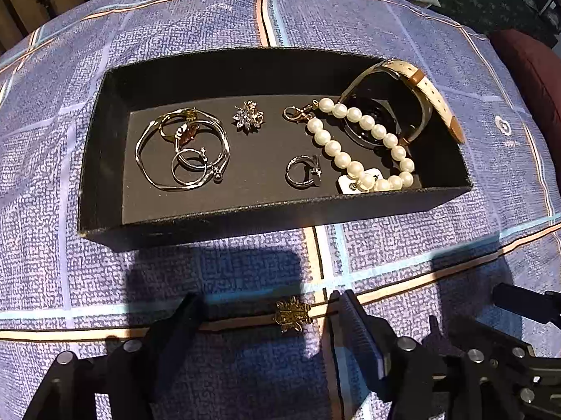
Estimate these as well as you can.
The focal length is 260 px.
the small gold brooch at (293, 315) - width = 0.017 m
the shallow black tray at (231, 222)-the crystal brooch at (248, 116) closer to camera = The shallow black tray
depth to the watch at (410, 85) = 0.104 m
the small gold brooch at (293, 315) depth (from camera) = 0.122 m
